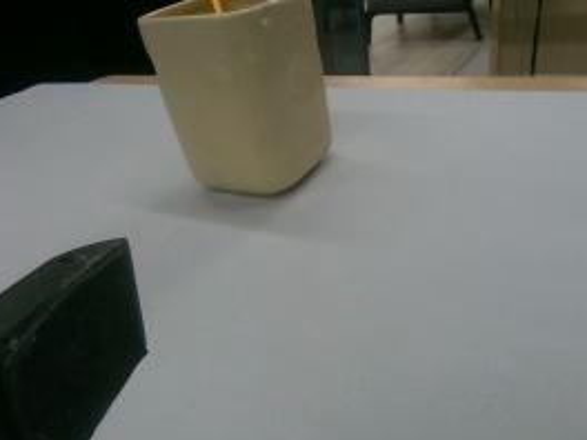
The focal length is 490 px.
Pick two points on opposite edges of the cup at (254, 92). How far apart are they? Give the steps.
True size ≈ 9.8 cm
Opposite edges: (168, 107), (323, 81)
Size in pixels = √((323 − 168)² + (107 − 81)²) = 157 px
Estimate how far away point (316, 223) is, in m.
0.282
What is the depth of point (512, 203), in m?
0.267
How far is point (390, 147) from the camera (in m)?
0.351
